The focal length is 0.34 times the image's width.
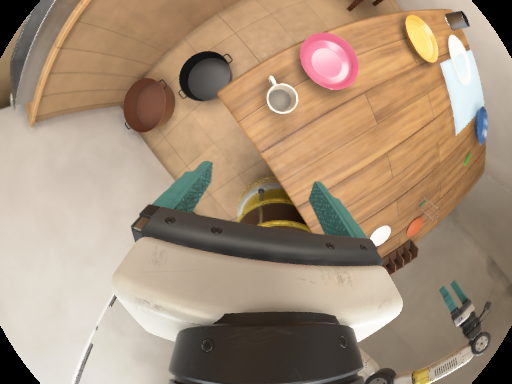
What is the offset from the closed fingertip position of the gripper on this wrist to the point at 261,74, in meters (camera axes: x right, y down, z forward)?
(0.010, -0.360, 0.278)

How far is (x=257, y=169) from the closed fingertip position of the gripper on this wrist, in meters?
1.255

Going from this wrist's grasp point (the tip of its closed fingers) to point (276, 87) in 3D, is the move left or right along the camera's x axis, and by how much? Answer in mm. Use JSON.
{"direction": "right", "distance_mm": 51}

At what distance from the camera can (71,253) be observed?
438 mm

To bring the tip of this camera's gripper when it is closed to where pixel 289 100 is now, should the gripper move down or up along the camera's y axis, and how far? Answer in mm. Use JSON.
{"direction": "up", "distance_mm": 279}

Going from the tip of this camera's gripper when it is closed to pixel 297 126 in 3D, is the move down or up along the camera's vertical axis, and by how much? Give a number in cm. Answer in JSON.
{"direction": "up", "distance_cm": 20.5}

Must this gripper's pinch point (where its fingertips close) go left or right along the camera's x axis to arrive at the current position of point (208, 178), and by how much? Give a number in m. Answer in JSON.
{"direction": "left", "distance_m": 0.055}

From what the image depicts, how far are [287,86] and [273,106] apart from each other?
0.102m

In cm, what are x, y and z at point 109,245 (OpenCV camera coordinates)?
(-78.0, 28.5, 66.3)

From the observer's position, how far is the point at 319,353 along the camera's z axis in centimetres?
2.4

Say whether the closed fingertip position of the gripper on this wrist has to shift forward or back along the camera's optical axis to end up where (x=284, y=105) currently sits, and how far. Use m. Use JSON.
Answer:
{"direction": "forward", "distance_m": 0.317}

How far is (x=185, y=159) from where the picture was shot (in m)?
1.400

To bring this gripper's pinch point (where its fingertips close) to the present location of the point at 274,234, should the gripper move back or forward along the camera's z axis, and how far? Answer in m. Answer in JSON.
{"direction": "back", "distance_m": 0.112}

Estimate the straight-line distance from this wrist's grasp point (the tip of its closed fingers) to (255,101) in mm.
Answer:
424

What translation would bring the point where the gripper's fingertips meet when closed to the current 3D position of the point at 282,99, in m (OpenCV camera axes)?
(0.077, -0.282, 0.308)

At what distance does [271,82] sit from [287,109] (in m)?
0.098

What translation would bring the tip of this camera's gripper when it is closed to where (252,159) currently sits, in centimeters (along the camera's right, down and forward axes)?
(-3.6, -25.2, 120.6)

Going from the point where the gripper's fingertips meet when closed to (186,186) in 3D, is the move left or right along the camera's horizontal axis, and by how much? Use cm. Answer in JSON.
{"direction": "left", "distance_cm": 5.7}

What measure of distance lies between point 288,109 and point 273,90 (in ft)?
0.271

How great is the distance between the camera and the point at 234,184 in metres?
1.495
